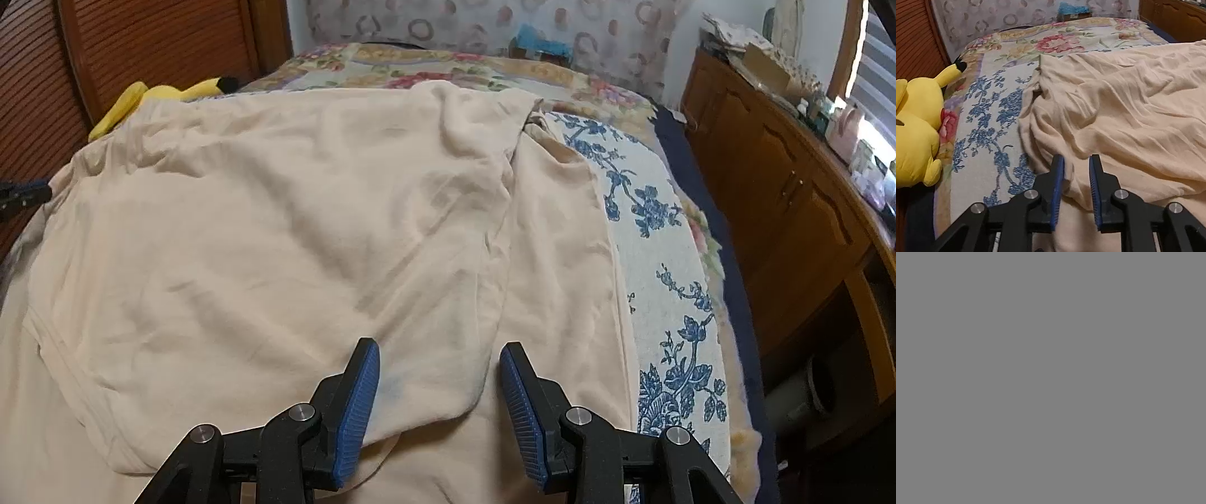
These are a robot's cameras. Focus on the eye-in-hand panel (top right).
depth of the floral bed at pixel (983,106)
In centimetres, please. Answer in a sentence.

From the lens, the floral bed at pixel (983,106) is about 23.6 centimetres away.

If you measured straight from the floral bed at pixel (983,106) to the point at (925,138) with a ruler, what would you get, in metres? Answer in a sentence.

The actual distance between the floral bed at pixel (983,106) and the point at (925,138) is close to 0.332 metres.

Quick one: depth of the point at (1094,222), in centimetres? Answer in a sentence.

The point at (1094,222) sits 12.2 centimetres from the camera.

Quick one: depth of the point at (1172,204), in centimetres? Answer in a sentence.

The range from the camera to the point at (1172,204) is 6.0 centimetres.

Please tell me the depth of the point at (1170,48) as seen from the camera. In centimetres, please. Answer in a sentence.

The point at (1170,48) lies at roughly 27.2 centimetres from the camera.

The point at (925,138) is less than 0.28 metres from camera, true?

no

